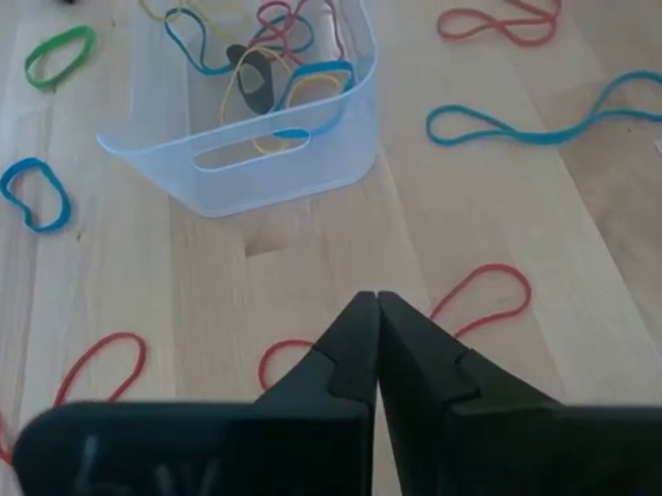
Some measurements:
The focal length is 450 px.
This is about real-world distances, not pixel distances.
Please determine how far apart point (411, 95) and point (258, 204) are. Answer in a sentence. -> My estimate is 12.0 cm.
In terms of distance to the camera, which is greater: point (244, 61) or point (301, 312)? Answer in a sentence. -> The farther one is point (244, 61).
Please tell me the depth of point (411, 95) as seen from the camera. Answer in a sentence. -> That's 28.8 cm.
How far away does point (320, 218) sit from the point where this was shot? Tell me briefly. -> 26.4 cm, roughly.
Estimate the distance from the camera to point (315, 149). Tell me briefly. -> 22.6 cm, roughly.
